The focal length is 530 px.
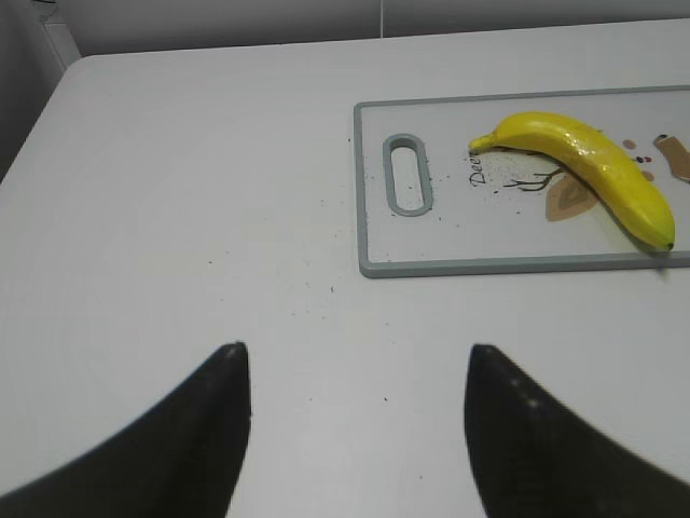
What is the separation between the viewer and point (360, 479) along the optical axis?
0.323 meters

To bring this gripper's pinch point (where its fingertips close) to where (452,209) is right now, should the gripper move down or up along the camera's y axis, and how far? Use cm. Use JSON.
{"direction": "up", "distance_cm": 6.1}

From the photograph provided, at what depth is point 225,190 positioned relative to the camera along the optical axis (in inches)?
19.33

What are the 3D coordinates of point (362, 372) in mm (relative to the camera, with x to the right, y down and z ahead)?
(10, 90, 368)

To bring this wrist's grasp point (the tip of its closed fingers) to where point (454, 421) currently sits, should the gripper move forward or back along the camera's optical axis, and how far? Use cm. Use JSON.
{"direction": "forward", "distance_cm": 22.3}

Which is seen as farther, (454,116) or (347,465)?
(454,116)

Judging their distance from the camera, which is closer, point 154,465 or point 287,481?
point 154,465

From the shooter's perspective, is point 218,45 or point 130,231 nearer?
point 130,231

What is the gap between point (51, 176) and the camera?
20.30 inches

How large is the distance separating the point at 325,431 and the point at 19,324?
25.2cm

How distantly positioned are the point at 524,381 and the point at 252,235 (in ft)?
1.218

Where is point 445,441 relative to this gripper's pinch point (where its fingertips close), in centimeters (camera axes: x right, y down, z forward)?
(5.9, 9.3, 21.5)

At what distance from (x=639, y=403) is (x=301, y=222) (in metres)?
0.284

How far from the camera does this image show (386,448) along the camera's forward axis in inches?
13.16

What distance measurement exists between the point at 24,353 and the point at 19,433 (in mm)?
63

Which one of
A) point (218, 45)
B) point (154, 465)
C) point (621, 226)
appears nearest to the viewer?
point (154, 465)

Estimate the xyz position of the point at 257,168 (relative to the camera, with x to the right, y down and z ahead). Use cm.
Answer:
(-8.8, -7.1, 50.7)

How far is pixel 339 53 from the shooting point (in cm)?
63.0

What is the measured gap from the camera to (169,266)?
0.437 meters

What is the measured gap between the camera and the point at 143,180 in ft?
1.655

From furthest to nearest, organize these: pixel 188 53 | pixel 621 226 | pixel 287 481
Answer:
pixel 188 53
pixel 621 226
pixel 287 481

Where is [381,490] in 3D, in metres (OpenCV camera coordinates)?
(0.019, 0.148, 0.319)

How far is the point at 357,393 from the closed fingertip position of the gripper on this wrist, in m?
0.248

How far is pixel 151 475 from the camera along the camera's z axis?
8.1cm

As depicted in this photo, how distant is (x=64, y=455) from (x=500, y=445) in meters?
0.080

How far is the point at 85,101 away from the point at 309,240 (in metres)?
0.334

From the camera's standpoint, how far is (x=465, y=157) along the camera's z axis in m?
0.497
